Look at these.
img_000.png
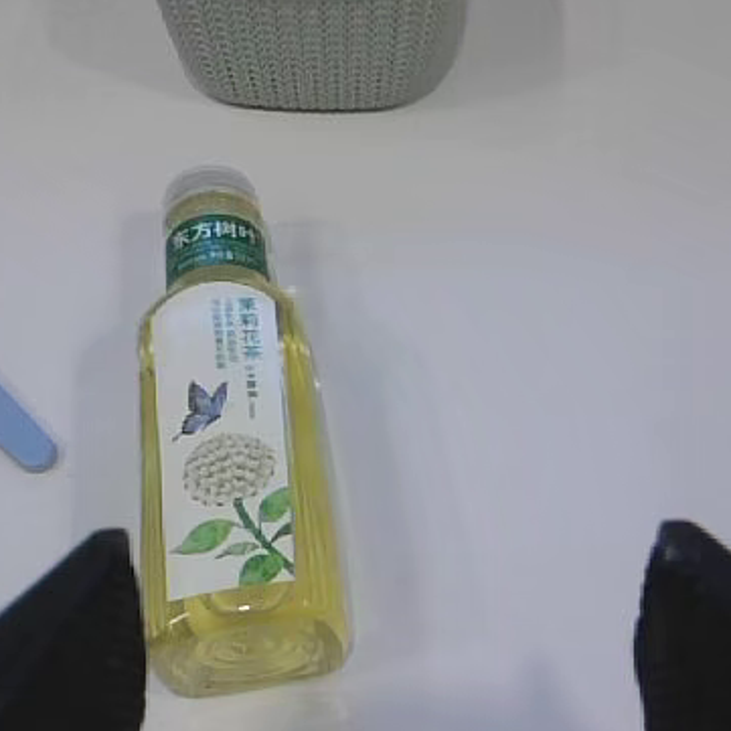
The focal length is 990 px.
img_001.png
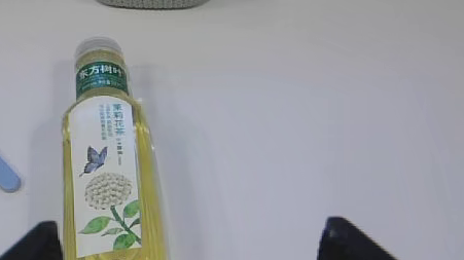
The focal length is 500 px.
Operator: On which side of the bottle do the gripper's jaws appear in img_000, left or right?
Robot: right
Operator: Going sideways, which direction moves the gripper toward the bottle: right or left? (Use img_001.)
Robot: left
